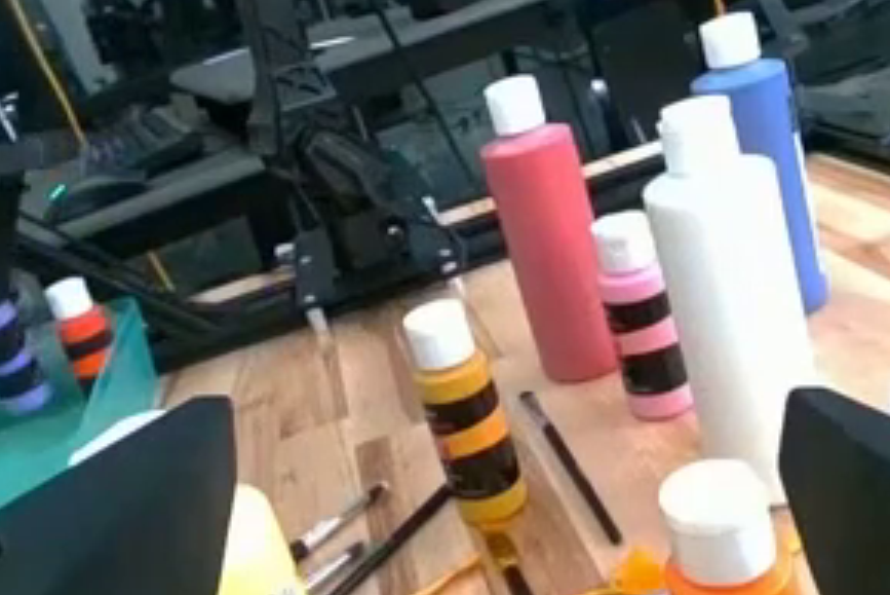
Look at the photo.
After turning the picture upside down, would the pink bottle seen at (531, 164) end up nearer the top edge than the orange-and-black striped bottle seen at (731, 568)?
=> no
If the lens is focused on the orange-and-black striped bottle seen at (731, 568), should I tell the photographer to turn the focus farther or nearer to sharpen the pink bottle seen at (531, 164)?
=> farther
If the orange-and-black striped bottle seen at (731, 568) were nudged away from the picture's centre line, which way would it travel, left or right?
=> right
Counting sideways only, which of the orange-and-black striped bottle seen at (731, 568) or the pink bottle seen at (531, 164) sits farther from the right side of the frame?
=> the pink bottle
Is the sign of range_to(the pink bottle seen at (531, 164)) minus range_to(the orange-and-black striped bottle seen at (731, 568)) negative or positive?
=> positive
